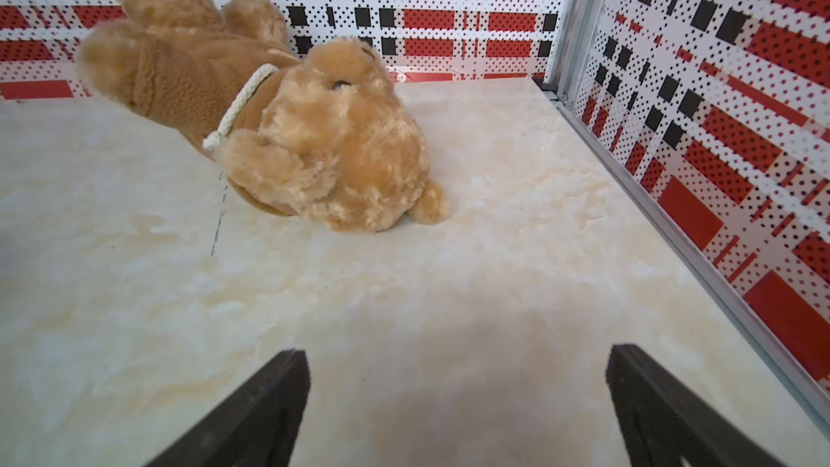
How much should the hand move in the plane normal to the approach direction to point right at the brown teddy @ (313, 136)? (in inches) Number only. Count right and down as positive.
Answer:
-3.1, -1.2
